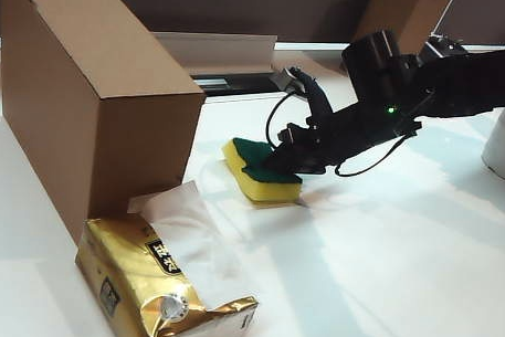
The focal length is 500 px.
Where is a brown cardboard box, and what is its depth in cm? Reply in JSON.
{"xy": [101, 107], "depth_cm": 36.6}
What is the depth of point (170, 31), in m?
0.821
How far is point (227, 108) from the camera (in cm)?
77.6
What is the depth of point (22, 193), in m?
0.503
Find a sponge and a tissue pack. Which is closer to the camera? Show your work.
Sponge: pixel (263, 185), depth ≈ 60.8 cm
Tissue pack: pixel (165, 328), depth ≈ 37.4 cm
Comparison: 37.4 < 60.8
Answer: tissue pack
